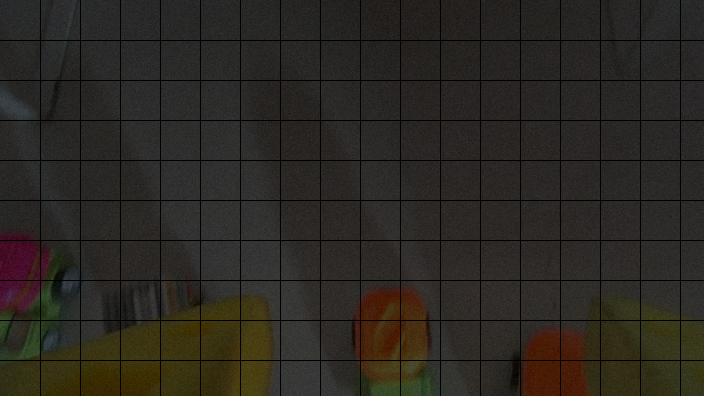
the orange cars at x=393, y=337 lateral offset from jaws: 1.2 centimetres to the left.
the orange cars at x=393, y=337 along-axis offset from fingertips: 8.5 centimetres.
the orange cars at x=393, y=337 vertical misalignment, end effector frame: 9.3 centimetres down.
